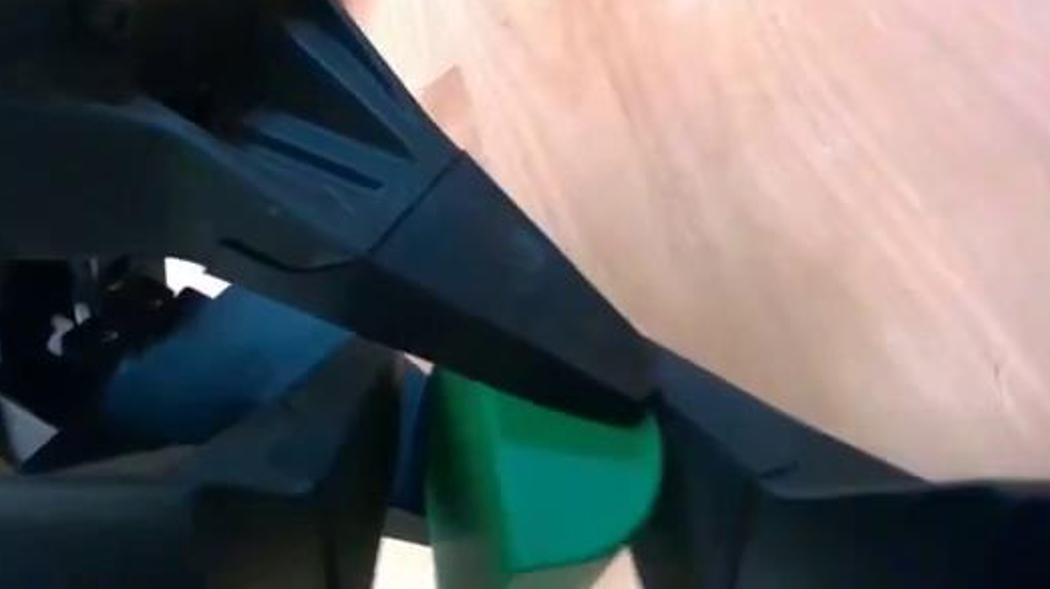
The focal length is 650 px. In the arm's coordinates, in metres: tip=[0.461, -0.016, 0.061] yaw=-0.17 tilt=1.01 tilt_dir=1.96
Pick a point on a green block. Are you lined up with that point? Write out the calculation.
Green block: at (542, 477)
Where the gripper would land if it went straight down: (501, 347)
Error right in the picture ≈ 0.024 m
Error up in the picture ≈ -0.024 m
Picture right, in the arm's axes = (cos(yaw), sin(yaw)) = (cos(-0.17), sin(-0.17)) = (0.986, -0.169)
Picture up, in the arm's axes = (-sin(yaw), cos(yaw)) = (0.169, 0.986)
Move = error right * picture right + error up * picture up = 0.024 * (0.986, -0.169) + (-0.024) * (0.169, 0.986) = (0.020, -0.028) m
Goal = tip + move = (0.461, -0.016) + (0.020, -0.028) = (0.481, -0.044) m
Distance to move = sqrt(0.020^2 + (-0.028)^2) = 0.034 m
Lined up (within 0.02 m)? 0.034 >= 0.02, so no
